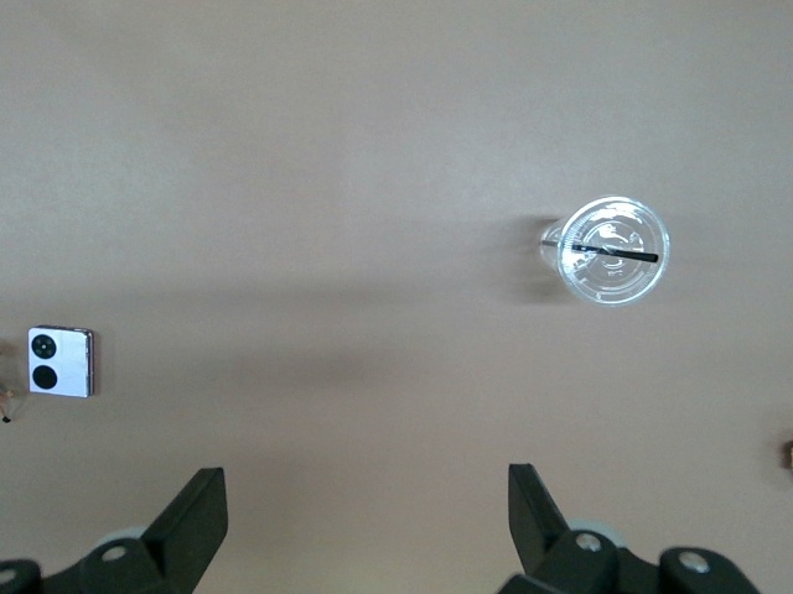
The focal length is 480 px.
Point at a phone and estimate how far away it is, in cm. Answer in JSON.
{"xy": [58, 352], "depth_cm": 59.1}
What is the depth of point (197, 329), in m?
0.60
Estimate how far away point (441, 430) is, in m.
0.60
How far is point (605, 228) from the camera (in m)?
0.42
